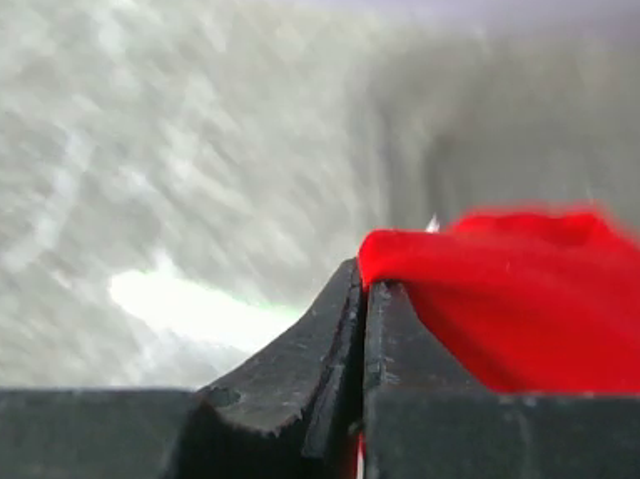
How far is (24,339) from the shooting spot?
1.796 feet

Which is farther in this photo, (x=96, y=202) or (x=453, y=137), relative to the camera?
(x=96, y=202)

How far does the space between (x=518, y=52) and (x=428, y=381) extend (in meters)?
0.479

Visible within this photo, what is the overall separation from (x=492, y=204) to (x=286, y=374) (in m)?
0.413

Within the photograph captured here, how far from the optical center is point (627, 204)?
44.7cm

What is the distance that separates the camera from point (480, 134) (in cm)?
49.3

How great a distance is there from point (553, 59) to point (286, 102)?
22.0 cm

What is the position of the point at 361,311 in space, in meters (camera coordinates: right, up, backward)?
(0.007, -0.012, -0.113)

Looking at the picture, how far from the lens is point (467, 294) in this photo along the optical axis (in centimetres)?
14.0

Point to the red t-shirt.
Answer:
(580, 314)

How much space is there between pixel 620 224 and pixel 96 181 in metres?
0.423

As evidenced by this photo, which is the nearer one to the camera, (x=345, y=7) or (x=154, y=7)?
(x=345, y=7)

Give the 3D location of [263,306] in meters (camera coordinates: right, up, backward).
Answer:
(-0.041, -0.049, -0.501)

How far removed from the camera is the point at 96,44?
2.044 feet

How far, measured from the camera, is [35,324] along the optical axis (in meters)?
0.549

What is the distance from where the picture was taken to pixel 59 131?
0.603 meters

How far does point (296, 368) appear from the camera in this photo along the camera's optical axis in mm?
88

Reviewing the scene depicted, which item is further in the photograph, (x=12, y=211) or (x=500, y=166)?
(x=12, y=211)
